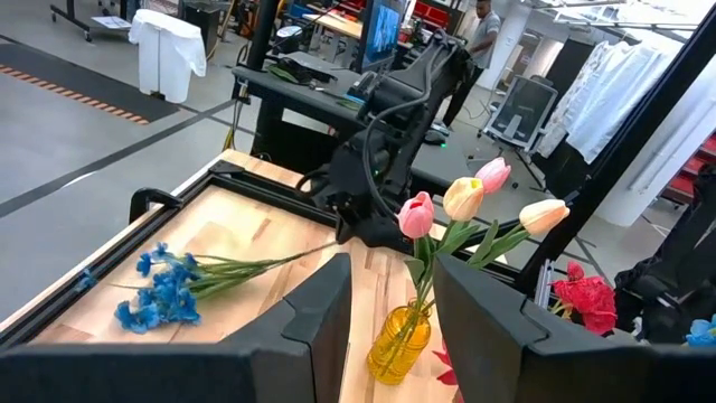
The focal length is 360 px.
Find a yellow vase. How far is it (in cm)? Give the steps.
Position in the image: (396, 348)
Edge pixels: (382, 330), (418, 355)
Apparent size = √((418 − 382)² + (355 − 330)²) = 44 px
True size ≈ 5.8 cm
Depth = focal length × true size ÷ apparent size = 360 × 5.8 ÷ 44 = 47.5 cm
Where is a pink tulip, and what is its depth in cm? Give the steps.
Position in the image: (416, 214)
Edge pixels: (399, 225), (433, 208)
Apparent size = √((433 − 399)² + (225 − 208)²) = 38 px
True size ≈ 3.3 cm
Depth = focal length × true size ÷ apparent size = 360 × 3.3 ÷ 38 = 31.3 cm
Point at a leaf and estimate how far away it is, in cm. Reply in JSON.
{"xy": [416, 266], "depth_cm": 39.4}
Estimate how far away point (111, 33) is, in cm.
405.3
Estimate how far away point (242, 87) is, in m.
1.094
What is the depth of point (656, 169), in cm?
371.3
